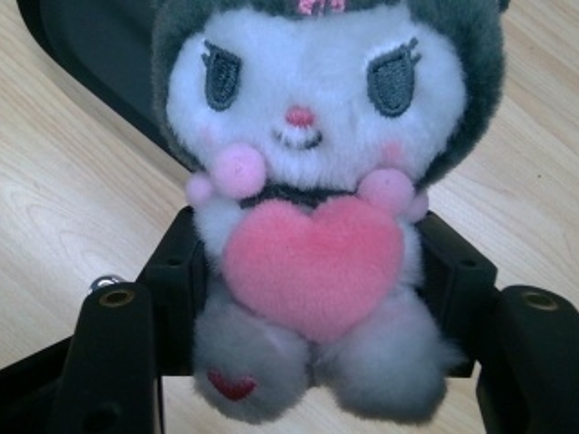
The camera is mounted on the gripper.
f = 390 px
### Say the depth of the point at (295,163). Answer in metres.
~0.077 metres

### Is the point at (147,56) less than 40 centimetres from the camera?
yes

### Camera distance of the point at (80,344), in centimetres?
~5.8 centimetres

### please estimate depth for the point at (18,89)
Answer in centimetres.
~27.2 centimetres

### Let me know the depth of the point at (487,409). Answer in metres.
~0.072 metres

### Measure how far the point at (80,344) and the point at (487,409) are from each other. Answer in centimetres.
~7.0 centimetres

